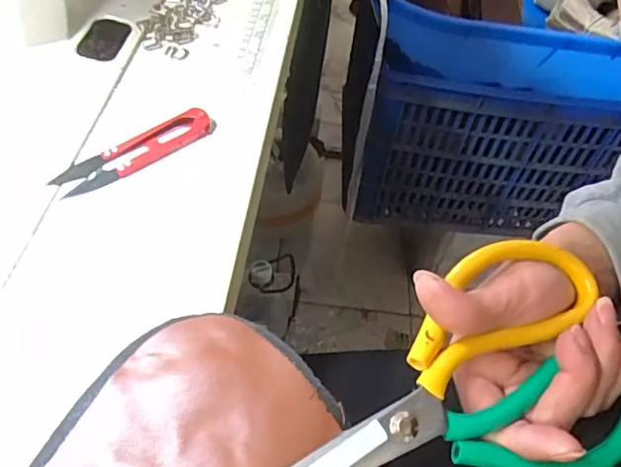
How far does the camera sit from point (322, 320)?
116.7cm

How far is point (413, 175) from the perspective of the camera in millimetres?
857

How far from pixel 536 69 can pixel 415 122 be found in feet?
0.551

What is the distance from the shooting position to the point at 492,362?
10.24 inches

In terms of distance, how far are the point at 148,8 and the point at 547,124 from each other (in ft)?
1.758

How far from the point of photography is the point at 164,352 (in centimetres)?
25.5

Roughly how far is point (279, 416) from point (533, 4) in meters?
0.900

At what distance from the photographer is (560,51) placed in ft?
2.039

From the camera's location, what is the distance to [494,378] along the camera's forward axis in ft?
0.850

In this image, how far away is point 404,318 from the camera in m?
1.197

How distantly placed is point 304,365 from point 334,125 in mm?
1353

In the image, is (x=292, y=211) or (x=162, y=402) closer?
(x=162, y=402)

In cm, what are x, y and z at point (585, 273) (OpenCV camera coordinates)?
(13.2, 1.9, 26.5)

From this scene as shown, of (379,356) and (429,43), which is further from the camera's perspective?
(429,43)

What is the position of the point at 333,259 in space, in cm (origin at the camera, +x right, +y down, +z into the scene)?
(5.1, 5.7, 121.4)

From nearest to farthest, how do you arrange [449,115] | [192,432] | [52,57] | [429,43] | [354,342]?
[192,432], [52,57], [429,43], [449,115], [354,342]

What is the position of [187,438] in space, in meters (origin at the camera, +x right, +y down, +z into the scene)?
(-0.052, 0.086, 0.232)

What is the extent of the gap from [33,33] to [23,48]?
1.4 cm

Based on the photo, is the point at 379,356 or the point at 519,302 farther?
the point at 379,356

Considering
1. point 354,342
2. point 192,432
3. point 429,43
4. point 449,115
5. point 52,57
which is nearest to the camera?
point 192,432

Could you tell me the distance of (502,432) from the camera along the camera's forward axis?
0.239 m

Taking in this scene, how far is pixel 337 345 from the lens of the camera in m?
1.158

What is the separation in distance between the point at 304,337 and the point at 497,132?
587 millimetres
